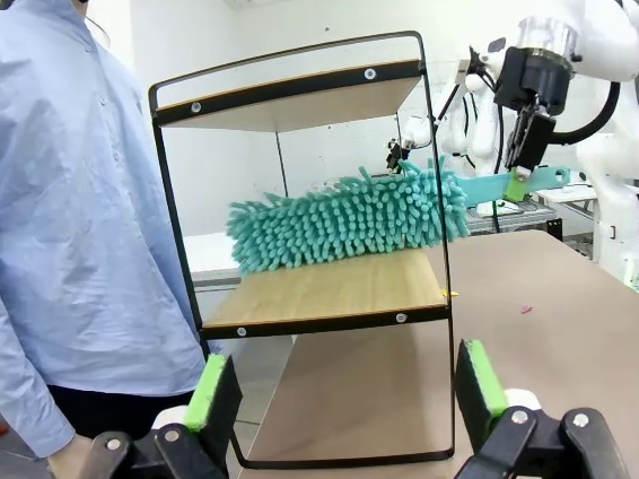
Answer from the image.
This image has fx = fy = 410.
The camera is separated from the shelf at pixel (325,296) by 14 inches.
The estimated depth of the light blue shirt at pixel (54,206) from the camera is 16 inches.
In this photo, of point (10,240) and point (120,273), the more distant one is point (120,273).
